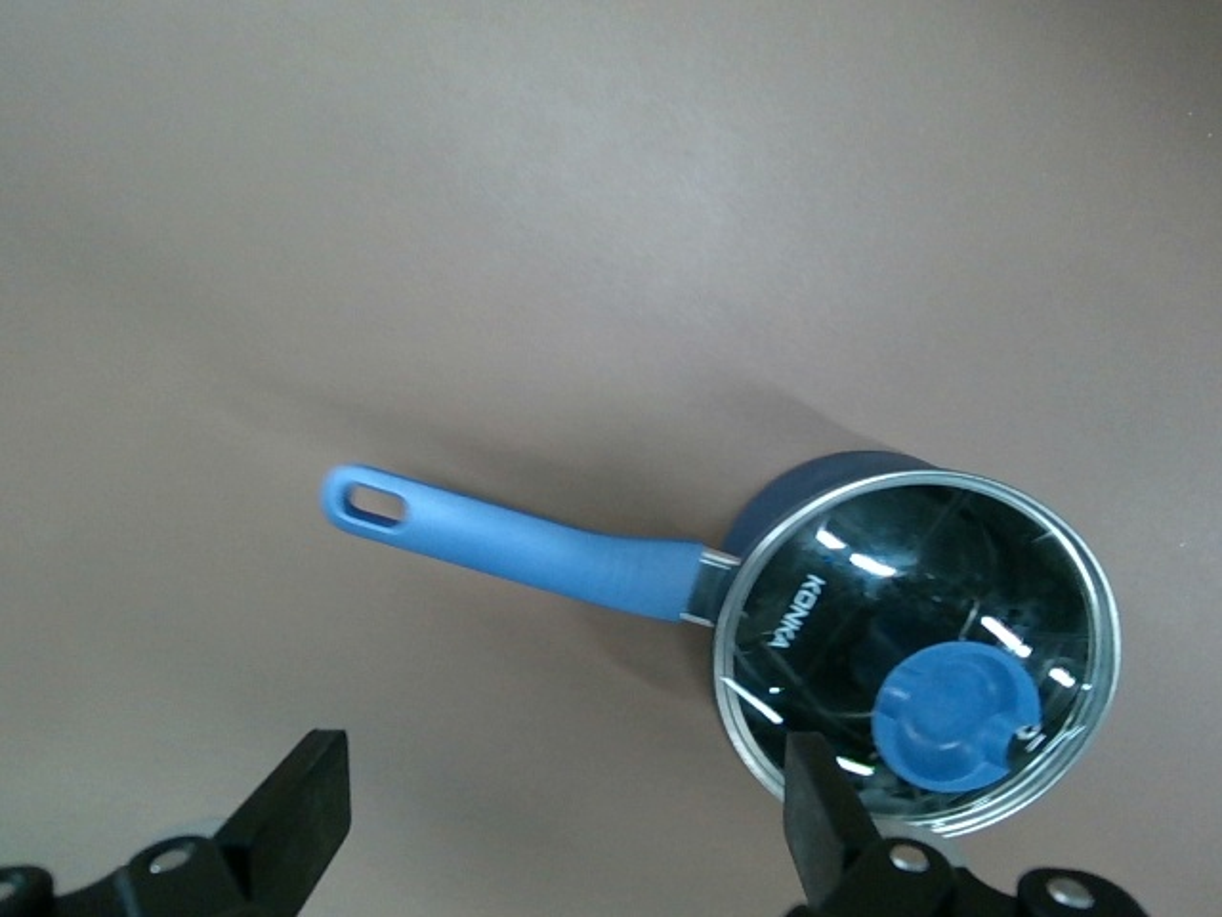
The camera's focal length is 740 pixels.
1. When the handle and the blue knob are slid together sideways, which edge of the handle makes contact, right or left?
right
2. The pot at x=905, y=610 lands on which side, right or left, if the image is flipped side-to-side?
left
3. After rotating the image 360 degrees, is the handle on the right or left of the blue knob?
left
